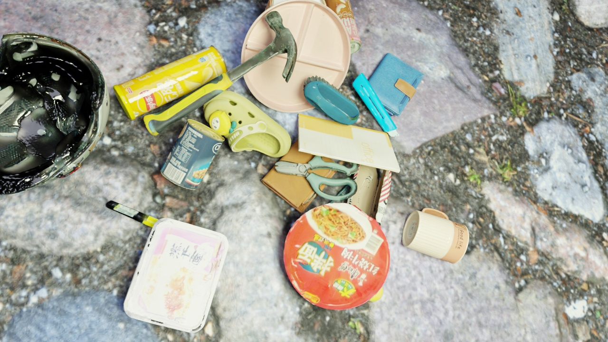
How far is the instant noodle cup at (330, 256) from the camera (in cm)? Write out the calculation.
Edge pixels: (336, 202), (336, 310)
Physical span parallel to the image plane: about 19.9 cm
Apparent span = 310 - 202 = 108 px
Focal length: about 440 px
Distance from the camera = focal length * physical span / apparent span = 440 * 19.9 / 108 = 81.1 cm
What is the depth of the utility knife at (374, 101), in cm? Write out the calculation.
Edge pixels: (356, 77), (395, 136)
Physical span parallel to the image plane: about 15.5 cm
Apparent span = sqrt((395 - 356)^2 + (136 - 77)^2) = 71 px
Distance from the camera = focal length * physical span / apparent span = 440 * 15.5 / 71 = 96.1 cm
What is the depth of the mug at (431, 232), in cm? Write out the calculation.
Edge pixels: (404, 223), (468, 245)
Physical span parallel to the image plane: about 13.8 cm
Apparent span = sqrt((468 - 404)^2 + (245 - 223)^2) = 68 px
Distance from the camera = focal length * physical span / apparent span = 440 * 13.8 / 68 = 89.3 cm
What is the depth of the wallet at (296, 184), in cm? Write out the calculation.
Edge pixels: (313, 155), (280, 197)
Physical span parallel to the image plane: about 10.9 cm
Apparent span = sqrt((313 - 280)^2 + (197 - 155)^2) = 53 px
Distance from the camera = focal length * physical span / apparent span = 440 * 10.9 / 53 = 90.5 cm
